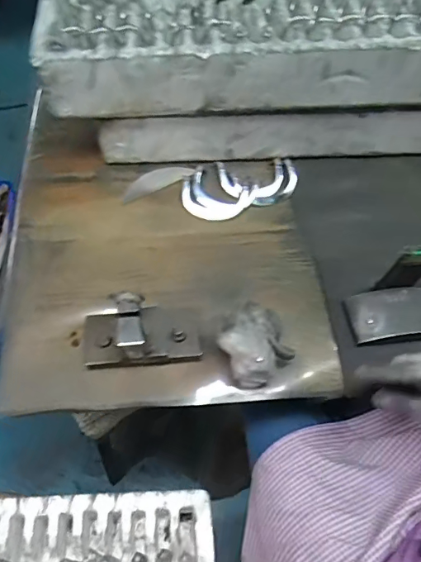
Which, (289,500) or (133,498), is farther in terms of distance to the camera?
(133,498)

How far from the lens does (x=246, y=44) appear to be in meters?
0.54

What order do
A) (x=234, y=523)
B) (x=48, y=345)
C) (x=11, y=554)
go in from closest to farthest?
1. (x=48, y=345)
2. (x=11, y=554)
3. (x=234, y=523)

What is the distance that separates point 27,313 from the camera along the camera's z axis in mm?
555

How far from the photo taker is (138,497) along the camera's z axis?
0.67 meters

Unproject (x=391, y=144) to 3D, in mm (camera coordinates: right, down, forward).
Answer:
(271, -205, 713)

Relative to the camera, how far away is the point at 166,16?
0.66 metres

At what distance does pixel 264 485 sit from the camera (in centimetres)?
56.9

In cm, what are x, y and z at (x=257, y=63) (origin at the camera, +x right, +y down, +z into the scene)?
(5.5, -25.8, 55.5)

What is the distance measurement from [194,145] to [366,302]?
0.33 m

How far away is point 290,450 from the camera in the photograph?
23.07 inches

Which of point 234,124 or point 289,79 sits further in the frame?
point 234,124

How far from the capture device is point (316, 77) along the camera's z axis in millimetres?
585

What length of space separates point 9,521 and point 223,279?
1.508 ft

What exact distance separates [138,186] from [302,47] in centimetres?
28.6

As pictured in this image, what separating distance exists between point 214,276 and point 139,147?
0.23m

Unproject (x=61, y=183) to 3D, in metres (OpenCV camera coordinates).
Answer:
(-0.222, -0.145, 0.679)

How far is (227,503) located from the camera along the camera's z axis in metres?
1.23

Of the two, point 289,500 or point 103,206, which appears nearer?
point 289,500

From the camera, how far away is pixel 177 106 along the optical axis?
1.933ft

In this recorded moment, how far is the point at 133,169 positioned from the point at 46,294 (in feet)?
0.79

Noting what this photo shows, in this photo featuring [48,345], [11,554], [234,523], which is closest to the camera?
[48,345]

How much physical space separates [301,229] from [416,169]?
0.756ft
